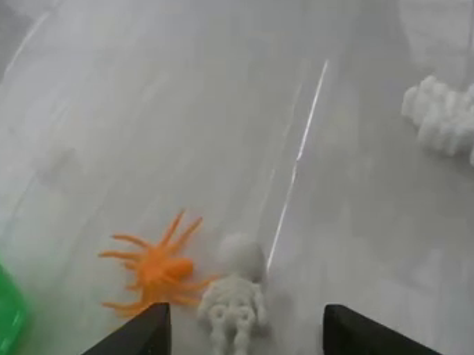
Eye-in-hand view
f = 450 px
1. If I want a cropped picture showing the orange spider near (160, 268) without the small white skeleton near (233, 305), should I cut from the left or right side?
Right
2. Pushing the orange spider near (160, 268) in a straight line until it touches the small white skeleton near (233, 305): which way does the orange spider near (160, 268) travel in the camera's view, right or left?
Right
